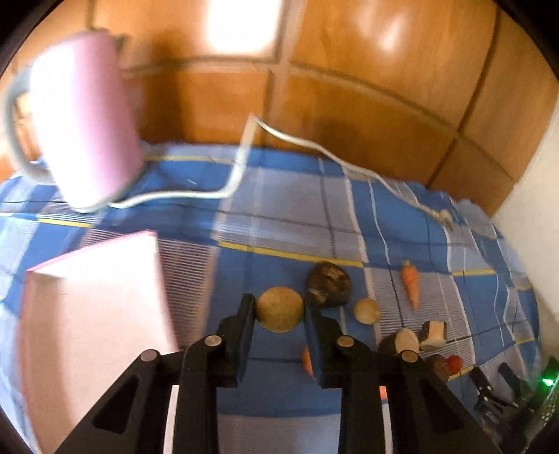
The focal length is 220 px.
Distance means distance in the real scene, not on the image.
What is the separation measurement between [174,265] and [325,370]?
174mm

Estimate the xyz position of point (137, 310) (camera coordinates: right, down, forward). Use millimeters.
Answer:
(-124, 59, 154)

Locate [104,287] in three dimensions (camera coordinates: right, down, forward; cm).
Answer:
(-17.1, 4.3, 15.8)

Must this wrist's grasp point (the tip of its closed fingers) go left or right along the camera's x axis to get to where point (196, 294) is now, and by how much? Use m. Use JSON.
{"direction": "left", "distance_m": 0.073}

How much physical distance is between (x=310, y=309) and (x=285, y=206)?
0.19 m

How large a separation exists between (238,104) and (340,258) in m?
0.29

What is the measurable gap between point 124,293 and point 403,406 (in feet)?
0.71

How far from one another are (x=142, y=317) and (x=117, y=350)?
41 mm

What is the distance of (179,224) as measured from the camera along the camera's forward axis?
221 mm

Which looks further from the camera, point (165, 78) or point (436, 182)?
point (436, 182)

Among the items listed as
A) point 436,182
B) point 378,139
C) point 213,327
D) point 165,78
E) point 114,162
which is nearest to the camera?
point 213,327

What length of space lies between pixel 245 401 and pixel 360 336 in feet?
0.40

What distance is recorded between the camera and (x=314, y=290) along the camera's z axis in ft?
0.62

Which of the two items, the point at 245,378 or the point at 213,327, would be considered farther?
the point at 213,327

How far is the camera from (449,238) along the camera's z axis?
0.27 meters

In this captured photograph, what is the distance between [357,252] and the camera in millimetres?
247

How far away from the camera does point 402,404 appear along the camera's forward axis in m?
0.05

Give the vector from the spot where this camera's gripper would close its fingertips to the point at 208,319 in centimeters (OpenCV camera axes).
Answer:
(-5.8, 3.0, 3.8)

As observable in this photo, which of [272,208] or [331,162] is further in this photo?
[331,162]

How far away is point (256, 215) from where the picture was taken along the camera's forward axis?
0.25 metres

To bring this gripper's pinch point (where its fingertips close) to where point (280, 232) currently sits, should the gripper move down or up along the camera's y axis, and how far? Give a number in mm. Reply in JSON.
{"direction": "up", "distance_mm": 47}

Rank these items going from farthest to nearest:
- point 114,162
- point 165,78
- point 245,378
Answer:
1. point 165,78
2. point 114,162
3. point 245,378

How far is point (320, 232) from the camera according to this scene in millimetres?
255

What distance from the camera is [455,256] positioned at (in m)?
0.26

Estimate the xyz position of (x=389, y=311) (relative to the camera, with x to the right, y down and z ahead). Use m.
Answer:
(0.124, 0.075, 0.206)

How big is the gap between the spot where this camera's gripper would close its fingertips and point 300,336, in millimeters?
68

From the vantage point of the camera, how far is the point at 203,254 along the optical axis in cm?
20.6
